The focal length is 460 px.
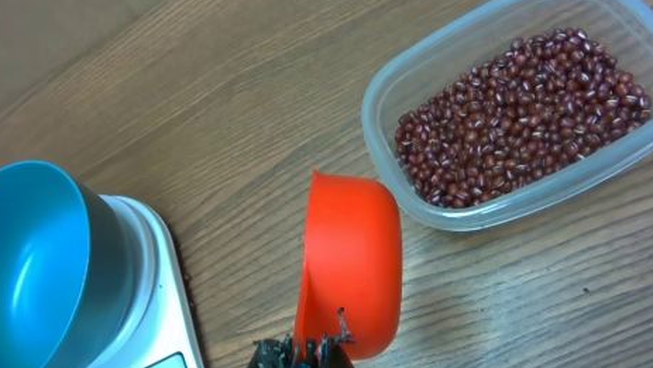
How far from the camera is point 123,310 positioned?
0.315 m

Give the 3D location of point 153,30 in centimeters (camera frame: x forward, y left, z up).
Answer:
(49.1, 18.6, 16.5)

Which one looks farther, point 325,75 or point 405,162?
point 325,75

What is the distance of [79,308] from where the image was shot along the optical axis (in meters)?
0.264

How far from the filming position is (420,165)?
292 mm

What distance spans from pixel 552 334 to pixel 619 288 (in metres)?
0.046

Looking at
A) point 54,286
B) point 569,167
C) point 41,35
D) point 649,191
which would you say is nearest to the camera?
point 569,167

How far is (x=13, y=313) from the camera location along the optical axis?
358 millimetres

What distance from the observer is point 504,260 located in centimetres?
28.9

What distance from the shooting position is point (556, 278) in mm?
276

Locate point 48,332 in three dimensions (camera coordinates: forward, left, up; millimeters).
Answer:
(352, 221, -118)

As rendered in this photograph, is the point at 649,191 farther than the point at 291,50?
No

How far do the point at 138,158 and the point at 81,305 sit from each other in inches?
7.70

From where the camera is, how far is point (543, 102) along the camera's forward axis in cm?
26.7

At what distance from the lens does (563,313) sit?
268mm

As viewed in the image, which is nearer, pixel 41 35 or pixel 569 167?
pixel 569 167

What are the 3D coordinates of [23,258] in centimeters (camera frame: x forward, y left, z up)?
(37.0, 25.2, -6.2)

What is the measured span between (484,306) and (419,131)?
0.117 metres

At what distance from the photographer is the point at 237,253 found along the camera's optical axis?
1.175 feet

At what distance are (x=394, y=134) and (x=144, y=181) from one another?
0.799ft

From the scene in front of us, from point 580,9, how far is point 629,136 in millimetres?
90

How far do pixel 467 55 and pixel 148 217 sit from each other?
0.884 ft

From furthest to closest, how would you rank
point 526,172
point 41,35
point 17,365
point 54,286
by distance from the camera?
point 41,35
point 54,286
point 17,365
point 526,172
